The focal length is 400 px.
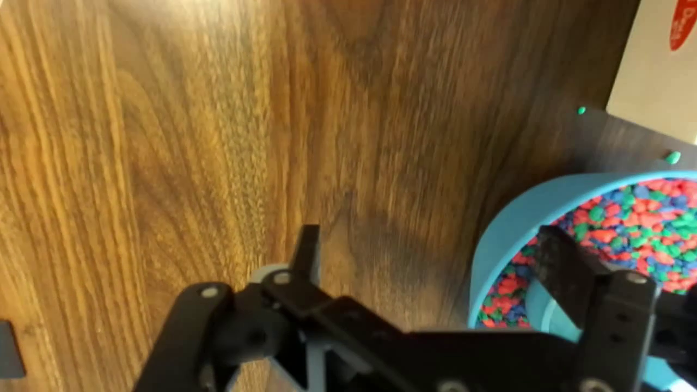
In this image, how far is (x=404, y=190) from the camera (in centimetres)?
24.8

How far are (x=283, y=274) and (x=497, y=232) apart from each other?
0.520 feet

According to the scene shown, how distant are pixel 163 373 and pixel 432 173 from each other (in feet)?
0.635

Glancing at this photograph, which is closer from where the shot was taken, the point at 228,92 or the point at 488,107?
the point at 228,92

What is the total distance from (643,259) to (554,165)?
7.6 cm

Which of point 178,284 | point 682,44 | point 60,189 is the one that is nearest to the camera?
point 682,44

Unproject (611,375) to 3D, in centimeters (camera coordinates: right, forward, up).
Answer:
(4.6, 7.1, -3.2)

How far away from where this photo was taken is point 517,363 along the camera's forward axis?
8.5 centimetres

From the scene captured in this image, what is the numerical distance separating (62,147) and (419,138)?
0.194m

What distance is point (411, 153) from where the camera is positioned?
0.780ft

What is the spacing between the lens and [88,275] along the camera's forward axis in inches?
9.70

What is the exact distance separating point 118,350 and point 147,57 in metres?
0.201

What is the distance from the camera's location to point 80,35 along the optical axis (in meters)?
0.190

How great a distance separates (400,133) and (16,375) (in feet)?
0.997

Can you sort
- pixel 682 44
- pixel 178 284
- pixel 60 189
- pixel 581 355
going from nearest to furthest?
1. pixel 581 355
2. pixel 682 44
3. pixel 60 189
4. pixel 178 284

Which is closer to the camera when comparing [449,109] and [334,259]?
[449,109]

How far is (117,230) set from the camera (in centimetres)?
23.6

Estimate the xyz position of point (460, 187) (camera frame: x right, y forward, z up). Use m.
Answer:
(0.069, 0.252, 0.006)

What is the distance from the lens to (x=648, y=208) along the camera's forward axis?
0.212 metres

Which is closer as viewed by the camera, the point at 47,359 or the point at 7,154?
the point at 7,154

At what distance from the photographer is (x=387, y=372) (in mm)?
73

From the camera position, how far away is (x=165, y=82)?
8.01 inches

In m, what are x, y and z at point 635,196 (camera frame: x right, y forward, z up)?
(0.148, 0.208, 0.001)
